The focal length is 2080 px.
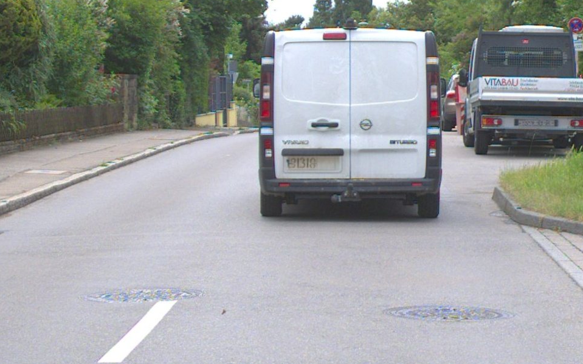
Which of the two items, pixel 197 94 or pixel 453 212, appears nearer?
pixel 453 212

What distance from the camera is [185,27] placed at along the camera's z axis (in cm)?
5763

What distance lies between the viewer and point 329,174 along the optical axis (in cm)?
2018

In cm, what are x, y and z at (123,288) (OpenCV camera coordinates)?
(-114, 72, 1431)

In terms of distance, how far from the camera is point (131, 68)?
5344 cm

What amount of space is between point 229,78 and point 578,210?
58.4 m

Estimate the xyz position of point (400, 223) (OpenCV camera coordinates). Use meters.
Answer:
(1.06, 0.40, 20.25)

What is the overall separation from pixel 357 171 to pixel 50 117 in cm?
1780

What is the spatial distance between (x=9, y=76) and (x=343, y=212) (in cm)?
1777

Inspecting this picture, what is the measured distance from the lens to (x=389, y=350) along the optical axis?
447 inches

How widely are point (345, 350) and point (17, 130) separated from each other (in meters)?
23.4

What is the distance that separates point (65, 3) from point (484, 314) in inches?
1075

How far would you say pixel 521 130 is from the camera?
121ft

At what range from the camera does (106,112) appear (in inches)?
1763

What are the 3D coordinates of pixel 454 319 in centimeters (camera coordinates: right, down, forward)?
(101, 84, 1285)

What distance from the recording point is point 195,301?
1346 cm

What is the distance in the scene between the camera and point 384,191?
2016cm

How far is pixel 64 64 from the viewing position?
39261 millimetres

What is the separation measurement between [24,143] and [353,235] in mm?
16429
